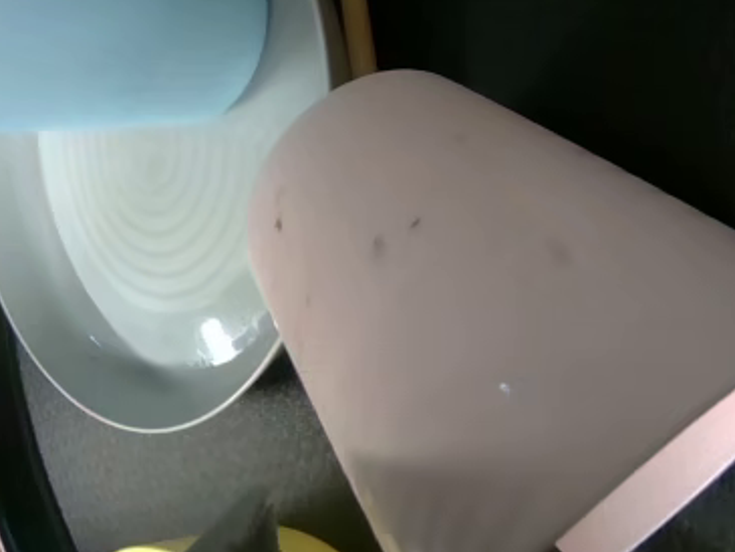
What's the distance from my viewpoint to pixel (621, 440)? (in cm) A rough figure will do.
6 centimeters

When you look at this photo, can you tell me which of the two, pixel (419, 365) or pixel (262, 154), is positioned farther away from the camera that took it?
pixel (262, 154)

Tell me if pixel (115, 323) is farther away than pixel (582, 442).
yes

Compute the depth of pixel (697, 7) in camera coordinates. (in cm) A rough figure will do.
13 centimeters

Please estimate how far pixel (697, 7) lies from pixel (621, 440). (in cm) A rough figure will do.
10 centimeters

